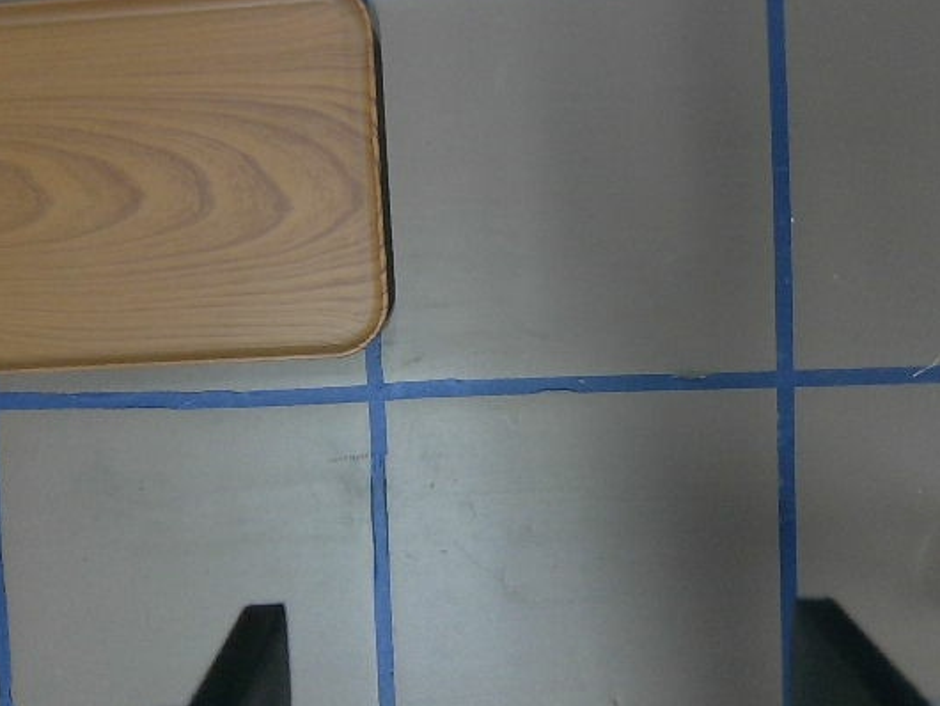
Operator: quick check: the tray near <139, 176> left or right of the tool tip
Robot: left
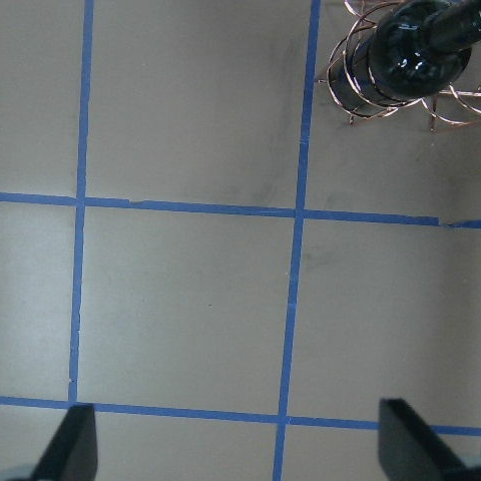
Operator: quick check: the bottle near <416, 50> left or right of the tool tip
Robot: right
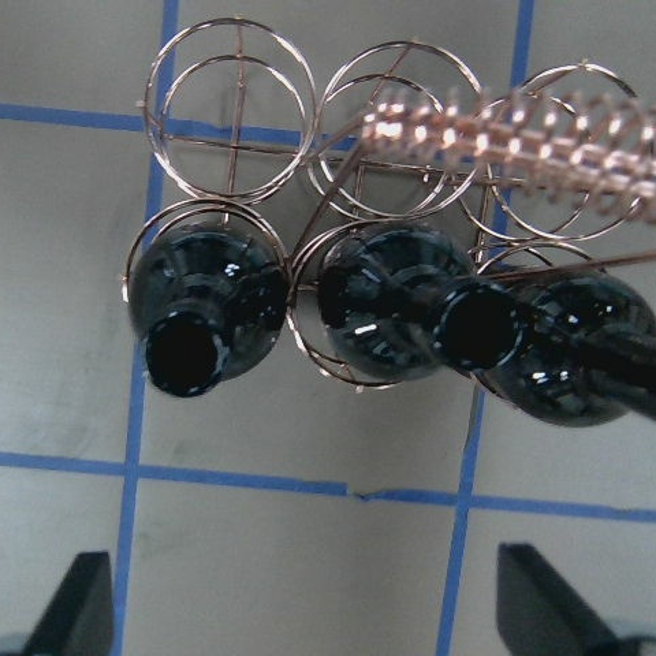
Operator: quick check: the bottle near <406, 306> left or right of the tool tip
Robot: right
